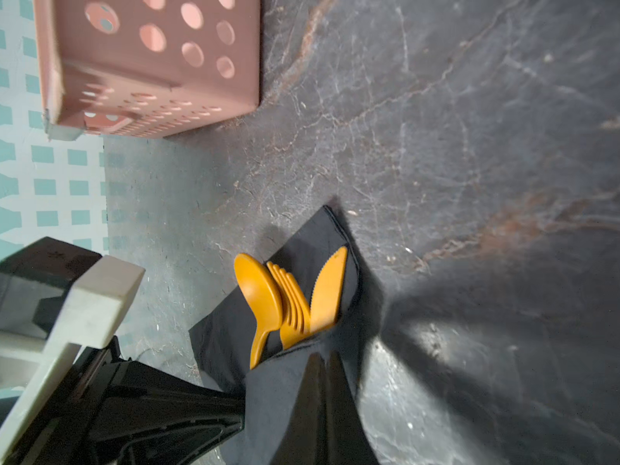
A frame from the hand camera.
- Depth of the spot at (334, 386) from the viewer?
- ~76 millimetres
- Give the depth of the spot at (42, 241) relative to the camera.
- ~129 millimetres
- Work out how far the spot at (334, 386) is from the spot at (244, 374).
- ~123 millimetres
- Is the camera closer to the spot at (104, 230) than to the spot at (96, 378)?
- no
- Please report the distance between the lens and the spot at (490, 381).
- ~77 millimetres
